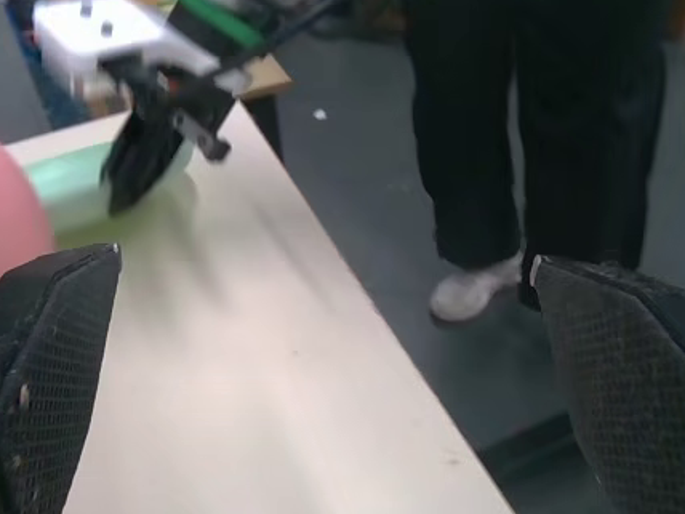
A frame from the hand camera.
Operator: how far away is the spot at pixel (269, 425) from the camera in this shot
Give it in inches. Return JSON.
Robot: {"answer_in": 12.9}
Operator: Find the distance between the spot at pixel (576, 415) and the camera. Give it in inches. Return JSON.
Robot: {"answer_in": 3.7}
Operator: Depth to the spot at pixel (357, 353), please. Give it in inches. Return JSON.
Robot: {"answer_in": 14.2}
